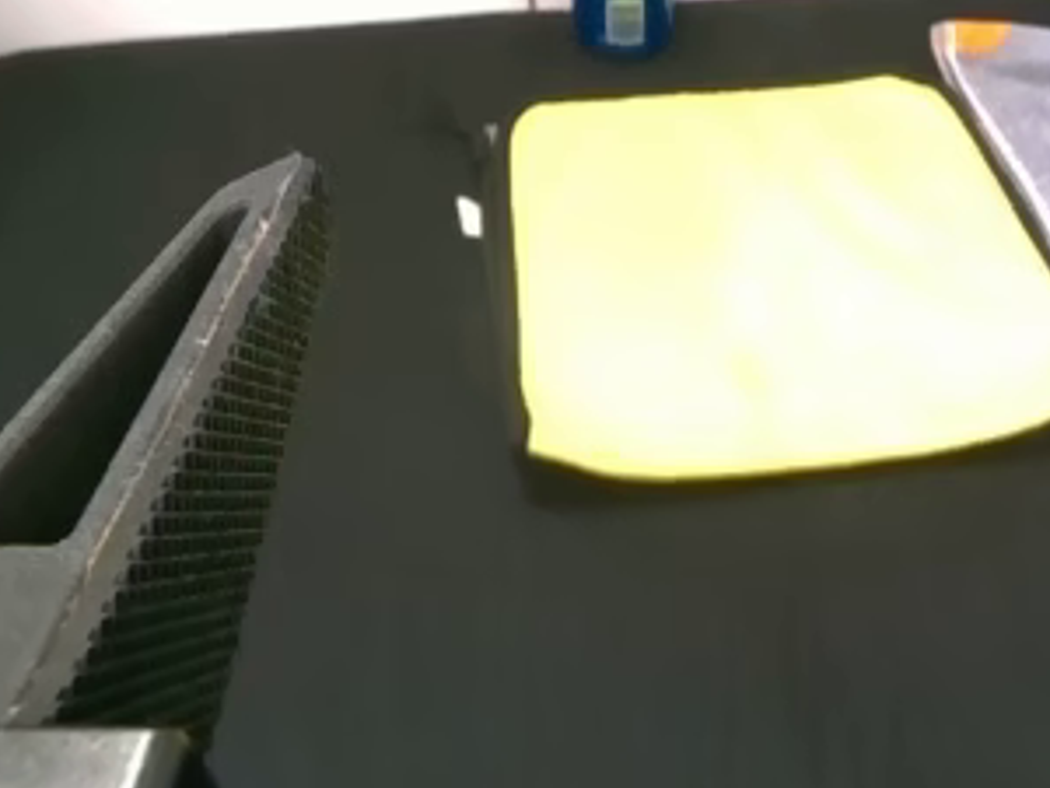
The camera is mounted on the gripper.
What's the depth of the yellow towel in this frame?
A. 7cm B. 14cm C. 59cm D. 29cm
C. 59cm
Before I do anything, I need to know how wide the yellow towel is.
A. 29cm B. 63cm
A. 29cm
